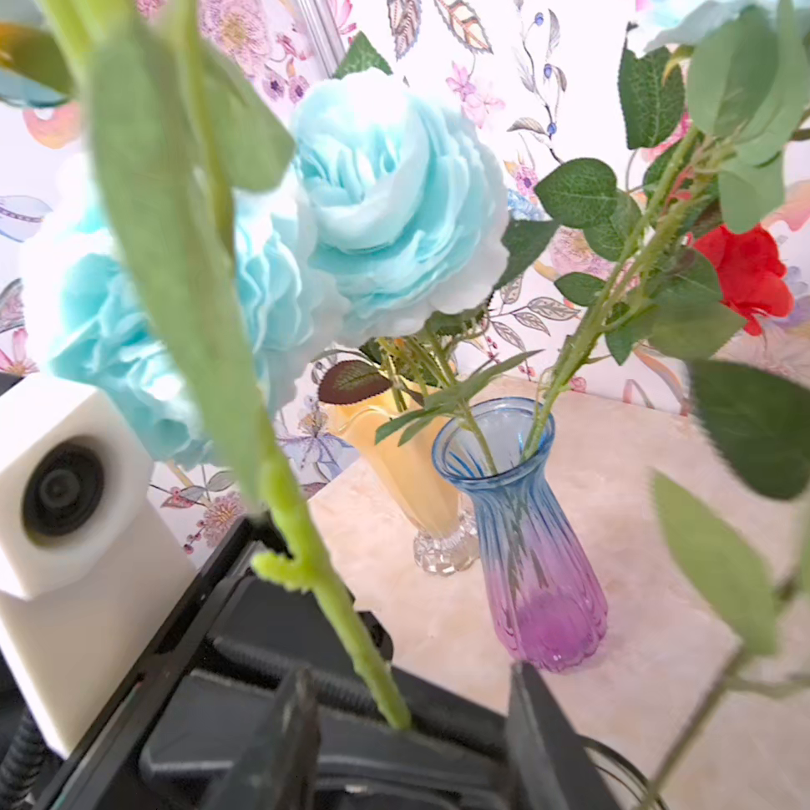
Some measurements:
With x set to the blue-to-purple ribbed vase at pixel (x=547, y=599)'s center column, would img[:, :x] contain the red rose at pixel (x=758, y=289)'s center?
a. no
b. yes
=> a.
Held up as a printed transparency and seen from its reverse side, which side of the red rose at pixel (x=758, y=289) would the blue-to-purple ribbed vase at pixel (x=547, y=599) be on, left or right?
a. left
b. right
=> b.
